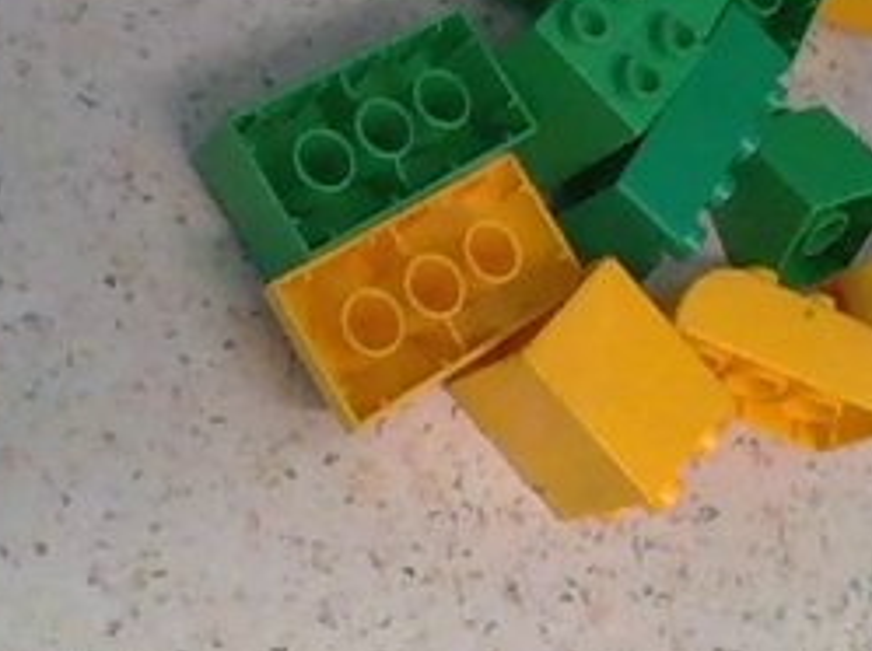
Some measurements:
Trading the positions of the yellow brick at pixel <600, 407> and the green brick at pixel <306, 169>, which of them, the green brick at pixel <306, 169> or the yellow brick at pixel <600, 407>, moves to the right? the green brick
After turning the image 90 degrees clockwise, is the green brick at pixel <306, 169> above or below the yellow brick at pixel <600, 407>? above
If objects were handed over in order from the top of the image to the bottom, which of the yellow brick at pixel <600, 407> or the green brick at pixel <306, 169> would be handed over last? the yellow brick
